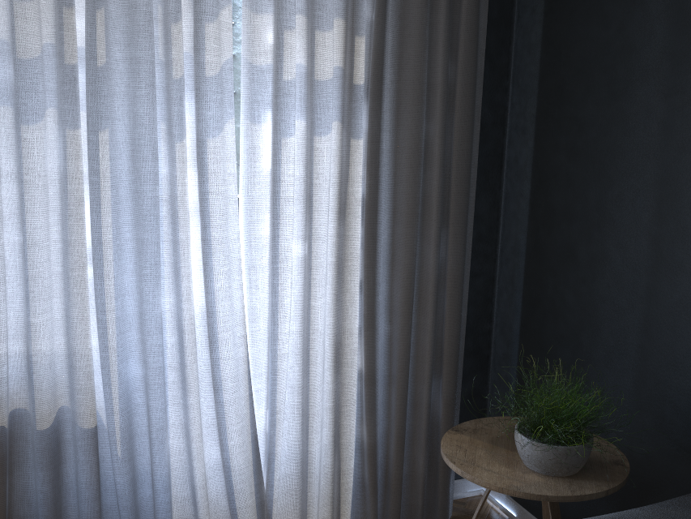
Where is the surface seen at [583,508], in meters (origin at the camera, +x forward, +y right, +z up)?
(2.64, 0.89, -0.93)

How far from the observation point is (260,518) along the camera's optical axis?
2646 millimetres

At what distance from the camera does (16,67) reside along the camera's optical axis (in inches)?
83.9

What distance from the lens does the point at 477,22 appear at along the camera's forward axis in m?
2.66

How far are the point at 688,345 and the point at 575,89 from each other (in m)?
1.02

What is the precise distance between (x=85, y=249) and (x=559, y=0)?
1.91m

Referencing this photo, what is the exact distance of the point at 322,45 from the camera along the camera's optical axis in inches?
96.5

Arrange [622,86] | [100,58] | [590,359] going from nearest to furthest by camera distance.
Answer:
[100,58]
[622,86]
[590,359]

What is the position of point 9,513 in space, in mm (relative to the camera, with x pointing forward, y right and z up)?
(2362, -1090, -824)

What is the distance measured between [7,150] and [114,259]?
17.6 inches

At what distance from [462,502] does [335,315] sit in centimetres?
116

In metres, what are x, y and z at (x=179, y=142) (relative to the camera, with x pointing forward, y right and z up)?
(2.30, -0.53, 0.37)

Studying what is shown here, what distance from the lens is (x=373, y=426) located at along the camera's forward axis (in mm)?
2766

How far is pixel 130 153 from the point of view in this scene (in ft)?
7.59

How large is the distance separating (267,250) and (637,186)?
1269 mm

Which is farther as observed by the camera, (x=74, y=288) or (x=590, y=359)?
(x=590, y=359)

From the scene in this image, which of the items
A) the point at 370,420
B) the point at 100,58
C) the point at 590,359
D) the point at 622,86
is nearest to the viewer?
the point at 100,58

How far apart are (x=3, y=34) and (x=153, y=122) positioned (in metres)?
0.48

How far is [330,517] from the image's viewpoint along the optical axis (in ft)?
9.23

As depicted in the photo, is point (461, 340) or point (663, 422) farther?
point (461, 340)

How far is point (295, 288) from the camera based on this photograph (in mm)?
2607

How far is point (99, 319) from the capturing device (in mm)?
2318

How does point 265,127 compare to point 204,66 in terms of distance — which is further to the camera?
point 265,127
